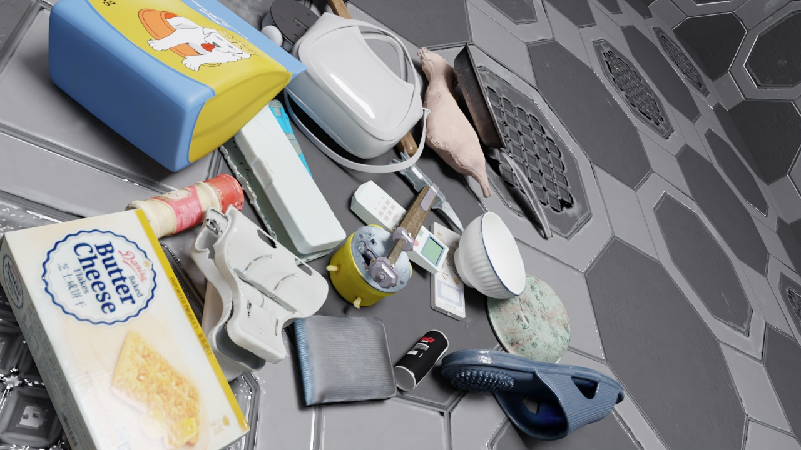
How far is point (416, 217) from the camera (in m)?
0.668
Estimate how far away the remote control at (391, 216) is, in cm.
73.5
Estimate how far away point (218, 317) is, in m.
0.527
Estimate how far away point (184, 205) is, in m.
0.521
